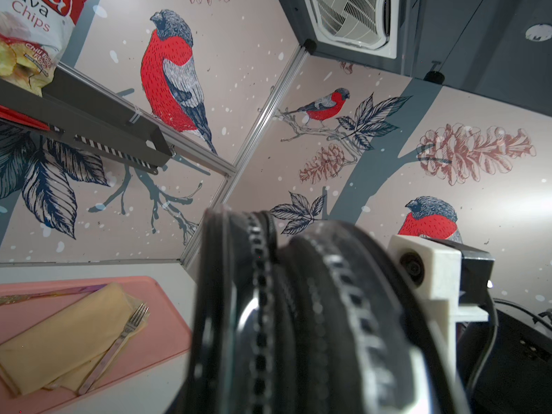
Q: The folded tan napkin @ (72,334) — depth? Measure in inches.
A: 17.2 inches
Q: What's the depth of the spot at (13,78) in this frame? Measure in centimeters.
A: 29.5 centimeters
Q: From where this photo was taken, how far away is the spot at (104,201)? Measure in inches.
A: 25.0 inches
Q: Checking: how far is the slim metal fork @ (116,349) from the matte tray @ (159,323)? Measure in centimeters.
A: 14.1 centimeters
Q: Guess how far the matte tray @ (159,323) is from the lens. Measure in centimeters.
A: 60.4 centimeters
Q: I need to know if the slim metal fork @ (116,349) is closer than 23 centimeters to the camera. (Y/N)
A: N
